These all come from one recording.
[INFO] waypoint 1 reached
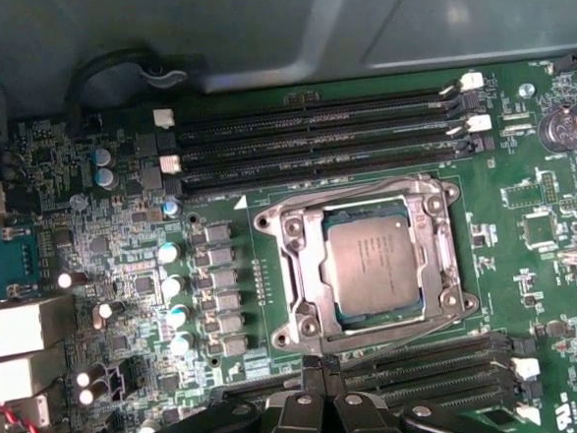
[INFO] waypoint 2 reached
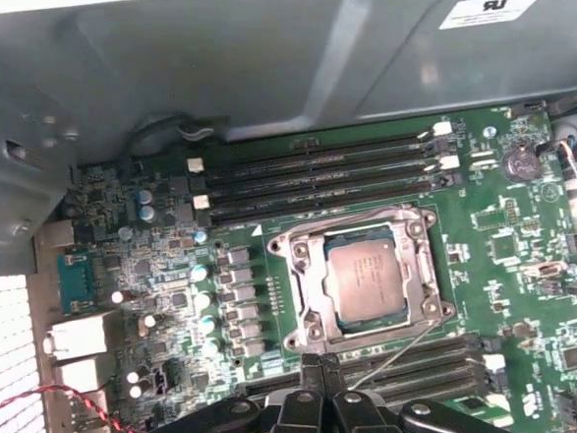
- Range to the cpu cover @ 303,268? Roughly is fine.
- ~22cm.
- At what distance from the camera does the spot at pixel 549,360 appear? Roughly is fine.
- ~23cm.
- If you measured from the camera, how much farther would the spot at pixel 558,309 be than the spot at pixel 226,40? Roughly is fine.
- ~11cm.
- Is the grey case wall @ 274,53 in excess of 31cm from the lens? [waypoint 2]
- No.
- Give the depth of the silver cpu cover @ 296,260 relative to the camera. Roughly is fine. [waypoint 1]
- ~18cm.
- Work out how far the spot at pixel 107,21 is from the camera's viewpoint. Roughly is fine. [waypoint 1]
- ~12cm.
